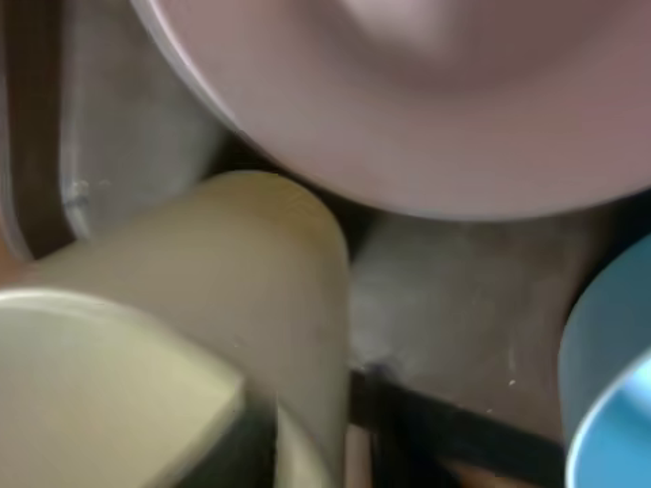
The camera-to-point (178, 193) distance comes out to 14 cm.
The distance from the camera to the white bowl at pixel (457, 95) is 11 cm.
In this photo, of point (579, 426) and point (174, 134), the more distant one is point (174, 134).
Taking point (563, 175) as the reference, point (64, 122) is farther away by 5 cm.
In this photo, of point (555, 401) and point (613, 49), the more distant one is point (555, 401).
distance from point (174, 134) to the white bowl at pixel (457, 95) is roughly 8 cm
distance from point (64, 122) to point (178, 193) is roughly 4 cm
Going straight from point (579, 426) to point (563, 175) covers 6 cm.
